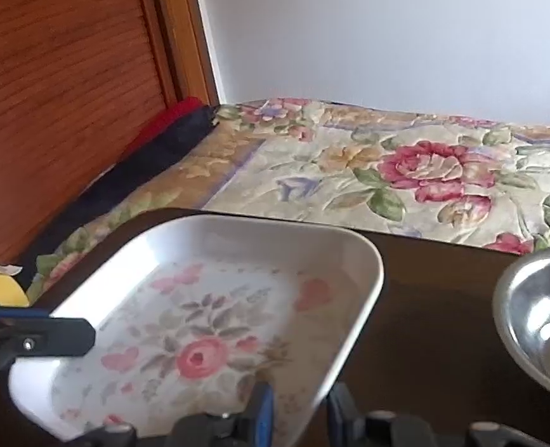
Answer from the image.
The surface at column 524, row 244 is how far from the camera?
~0.746 metres.
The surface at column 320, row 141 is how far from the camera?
~1.188 metres.
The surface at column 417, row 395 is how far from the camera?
~0.235 metres.
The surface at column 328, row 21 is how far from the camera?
~1.943 metres.
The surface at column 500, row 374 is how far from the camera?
~0.234 metres.
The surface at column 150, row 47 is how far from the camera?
~1.169 metres.
